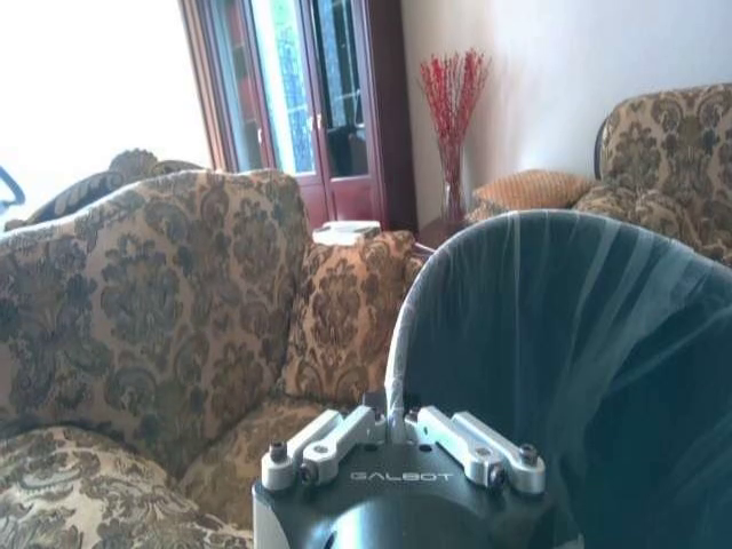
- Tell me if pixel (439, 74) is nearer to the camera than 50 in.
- No
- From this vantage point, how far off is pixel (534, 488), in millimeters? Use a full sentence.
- Pixel (534, 488) sits 116 mm from the camera.
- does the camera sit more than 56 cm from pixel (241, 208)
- Yes
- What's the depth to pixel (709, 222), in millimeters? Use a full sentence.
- Measured from the camera, pixel (709, 222) is 1408 mm away.
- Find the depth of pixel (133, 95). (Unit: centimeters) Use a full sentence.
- The camera is separated from pixel (133, 95) by 261.7 cm.
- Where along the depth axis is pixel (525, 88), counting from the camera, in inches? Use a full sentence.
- From the lens, pixel (525, 88) is about 84.9 in away.
